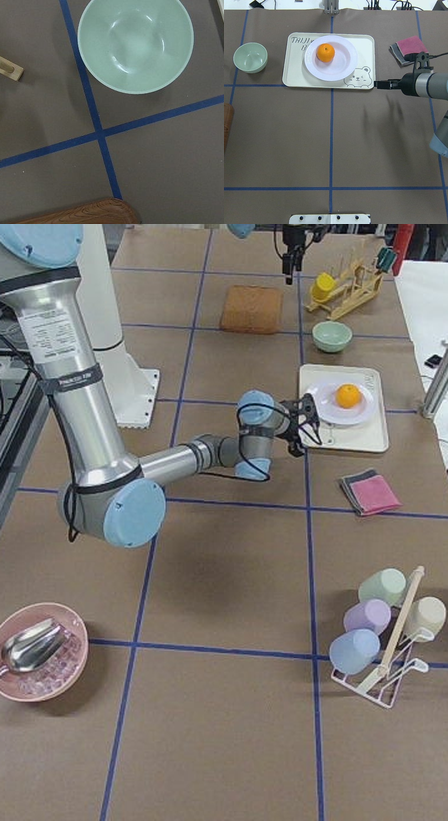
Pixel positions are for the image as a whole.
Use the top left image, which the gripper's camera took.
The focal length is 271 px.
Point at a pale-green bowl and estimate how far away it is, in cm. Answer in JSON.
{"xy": [135, 38], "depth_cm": 35.7}
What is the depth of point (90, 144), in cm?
35.5
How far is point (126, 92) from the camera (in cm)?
30.7
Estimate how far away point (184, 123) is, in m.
0.36
